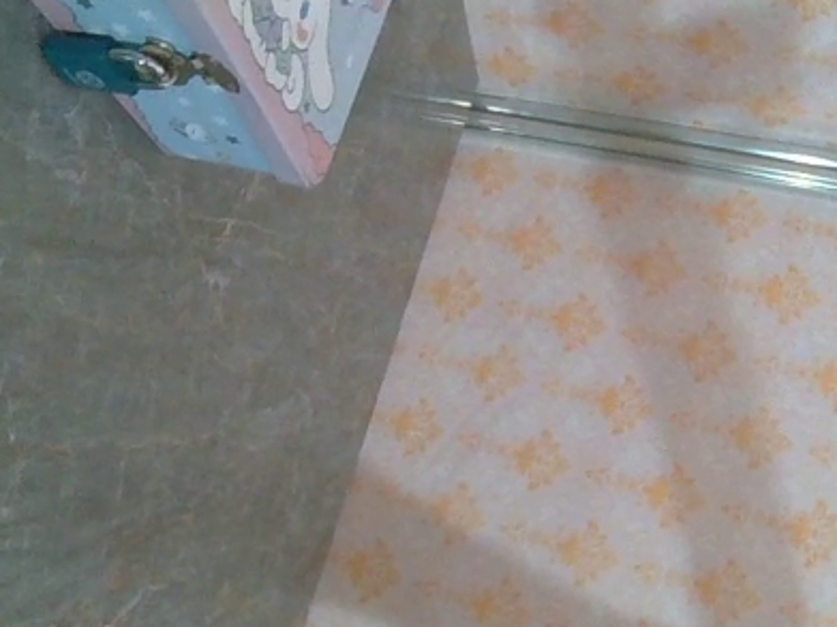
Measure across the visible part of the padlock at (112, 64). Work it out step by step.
Real size: about 7.0 cm
Edge pixels: (44, 57), (236, 77)
Size in pixels = sqrt((236 - 44)^2 + (77 - 57)^2) = 193 px
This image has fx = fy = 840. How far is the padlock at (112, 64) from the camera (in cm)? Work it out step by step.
Depth = focal length * real size / size in pixels = 840 * 7.0 / 193 = 30.5 cm
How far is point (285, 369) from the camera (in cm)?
56.9
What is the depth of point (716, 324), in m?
0.799
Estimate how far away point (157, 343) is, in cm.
41.3
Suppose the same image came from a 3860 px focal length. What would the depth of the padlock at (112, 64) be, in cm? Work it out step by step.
Depth = focal length * real size / size in pixels = 3860 * 7.0 / 193 = 140.0 cm
